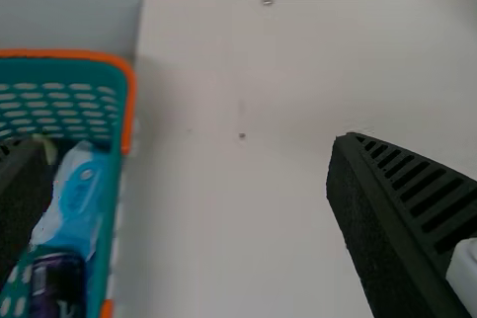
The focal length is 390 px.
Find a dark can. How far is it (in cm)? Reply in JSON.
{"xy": [56, 300], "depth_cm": 42.1}
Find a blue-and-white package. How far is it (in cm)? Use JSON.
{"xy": [78, 197], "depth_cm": 48.5}
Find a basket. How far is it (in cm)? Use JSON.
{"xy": [130, 103], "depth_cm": 37.6}
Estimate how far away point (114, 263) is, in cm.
36.2
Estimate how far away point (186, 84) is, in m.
0.463
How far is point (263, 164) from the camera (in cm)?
41.3
